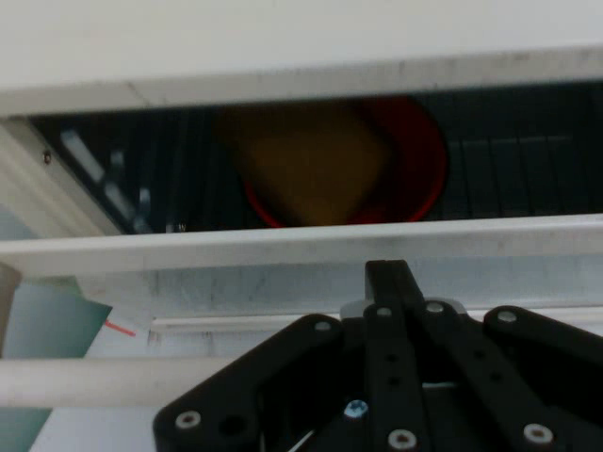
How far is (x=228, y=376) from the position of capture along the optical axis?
0.121m

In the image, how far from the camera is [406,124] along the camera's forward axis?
0.445m

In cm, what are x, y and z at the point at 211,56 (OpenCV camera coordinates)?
(-3.6, -6.7, 22.5)

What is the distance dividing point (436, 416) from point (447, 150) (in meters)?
0.322

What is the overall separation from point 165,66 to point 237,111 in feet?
0.612

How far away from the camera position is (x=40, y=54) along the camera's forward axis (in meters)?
0.237

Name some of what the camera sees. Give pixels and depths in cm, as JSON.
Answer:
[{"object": "red bowl", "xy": [415, 155], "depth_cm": 43.6}]

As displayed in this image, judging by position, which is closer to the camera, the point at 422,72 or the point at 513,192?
the point at 422,72

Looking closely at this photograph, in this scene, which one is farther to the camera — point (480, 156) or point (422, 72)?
point (480, 156)

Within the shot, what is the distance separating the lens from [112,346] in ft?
1.728

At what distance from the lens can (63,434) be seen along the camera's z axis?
0.458m

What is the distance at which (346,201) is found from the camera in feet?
1.403

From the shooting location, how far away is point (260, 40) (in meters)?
0.226

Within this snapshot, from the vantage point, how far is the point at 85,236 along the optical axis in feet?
1.076

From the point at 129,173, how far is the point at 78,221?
0.059 m

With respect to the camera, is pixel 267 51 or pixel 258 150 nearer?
pixel 267 51

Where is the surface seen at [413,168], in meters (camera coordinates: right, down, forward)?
(0.084, -0.044, 0.433)

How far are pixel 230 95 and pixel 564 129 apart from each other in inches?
15.61
